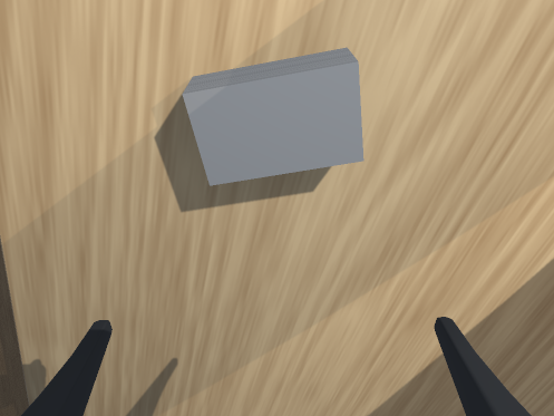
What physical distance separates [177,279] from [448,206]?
0.640ft

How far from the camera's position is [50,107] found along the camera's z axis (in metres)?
0.226

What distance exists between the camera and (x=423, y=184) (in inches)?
10.09

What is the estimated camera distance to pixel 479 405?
0.276ft

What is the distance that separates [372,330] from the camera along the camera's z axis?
32.8 cm

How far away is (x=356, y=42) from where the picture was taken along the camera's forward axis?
21.1 cm

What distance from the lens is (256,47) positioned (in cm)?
21.1

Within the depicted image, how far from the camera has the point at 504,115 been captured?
0.233 meters

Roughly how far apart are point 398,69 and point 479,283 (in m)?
0.177

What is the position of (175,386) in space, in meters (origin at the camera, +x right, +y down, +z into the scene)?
(-0.094, 0.164, 0.365)

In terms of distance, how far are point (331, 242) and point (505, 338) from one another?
18.4 cm

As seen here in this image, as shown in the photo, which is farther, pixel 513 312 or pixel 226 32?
pixel 513 312

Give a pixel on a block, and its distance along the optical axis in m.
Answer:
(278, 116), 0.198 m

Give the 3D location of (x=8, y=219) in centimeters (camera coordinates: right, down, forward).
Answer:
(-17.8, 0.7, 26.5)

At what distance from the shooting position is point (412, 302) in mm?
312

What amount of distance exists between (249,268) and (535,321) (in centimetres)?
23.6
